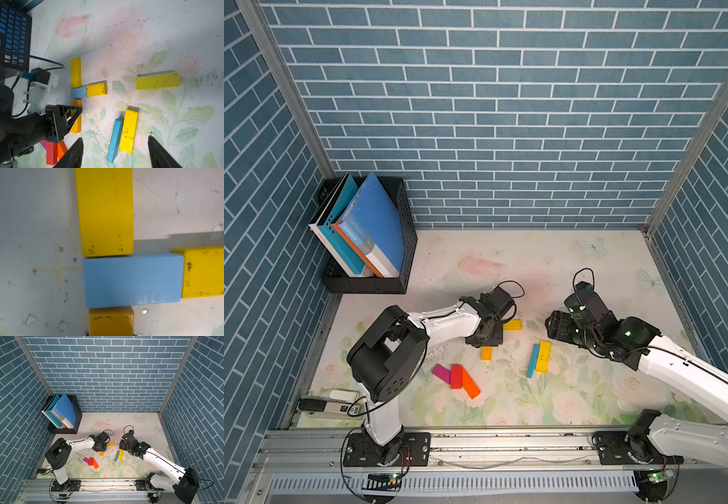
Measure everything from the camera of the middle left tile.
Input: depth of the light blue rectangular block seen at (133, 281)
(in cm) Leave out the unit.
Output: 7.1
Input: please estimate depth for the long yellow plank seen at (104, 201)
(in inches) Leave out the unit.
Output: 2.7
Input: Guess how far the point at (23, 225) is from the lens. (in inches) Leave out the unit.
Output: 3.1
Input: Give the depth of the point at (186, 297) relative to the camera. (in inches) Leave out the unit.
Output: 3.0
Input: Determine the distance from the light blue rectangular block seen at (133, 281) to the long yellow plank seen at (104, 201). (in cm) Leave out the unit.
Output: 4.4
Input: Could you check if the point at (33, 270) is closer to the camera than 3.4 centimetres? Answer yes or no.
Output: no
